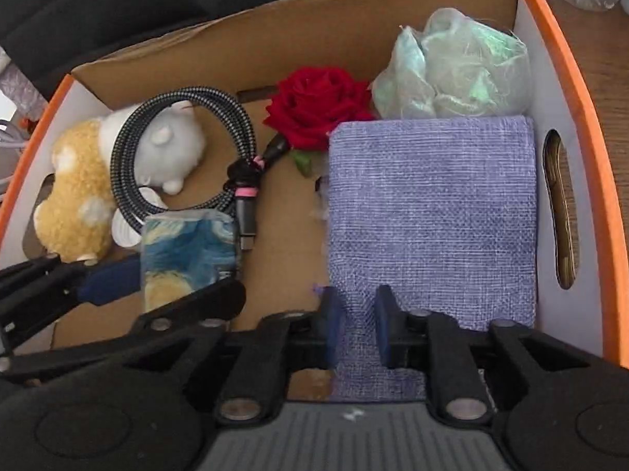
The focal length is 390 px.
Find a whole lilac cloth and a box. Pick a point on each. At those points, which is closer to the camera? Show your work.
Whole lilac cloth: at (433, 202), depth ≈ 17.1 cm
Box: at (349, 27), depth ≈ 19.3 cm
Depths: 17.1 < 19.3
Closer: whole lilac cloth
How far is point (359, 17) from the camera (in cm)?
18.7
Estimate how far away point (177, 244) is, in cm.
17.4
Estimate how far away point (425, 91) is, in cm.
17.3
